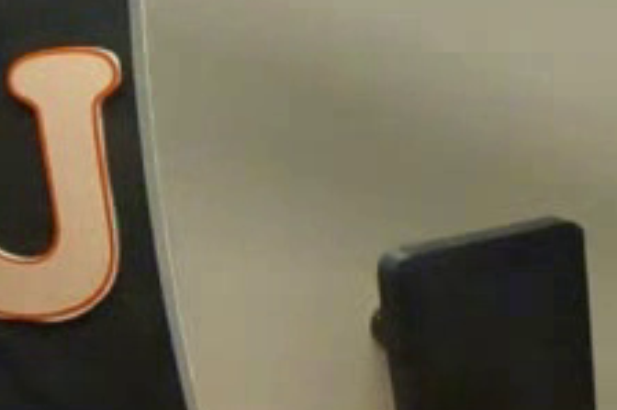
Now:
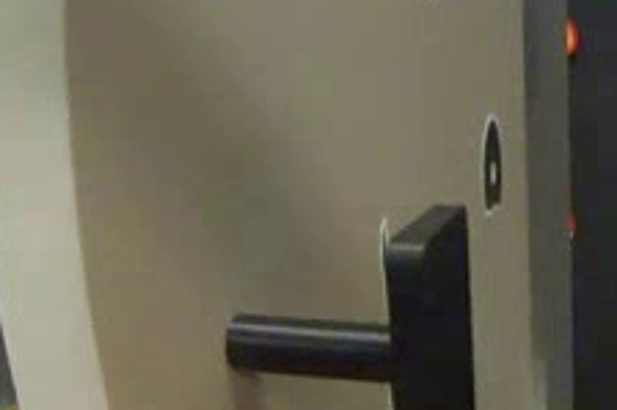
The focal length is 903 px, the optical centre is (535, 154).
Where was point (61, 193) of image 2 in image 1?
moved
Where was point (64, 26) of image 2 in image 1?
moved
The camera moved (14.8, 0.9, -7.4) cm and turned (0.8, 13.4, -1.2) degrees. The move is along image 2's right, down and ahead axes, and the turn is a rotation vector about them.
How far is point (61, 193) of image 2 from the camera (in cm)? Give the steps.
Same point in image 1: it moved, so can't triangulate
Depth by eye ≈ 10.0 cm
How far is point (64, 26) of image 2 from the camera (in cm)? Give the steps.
Same point in image 1: it moved, so can't triangulate
Depth by eye ≈ 9.8 cm
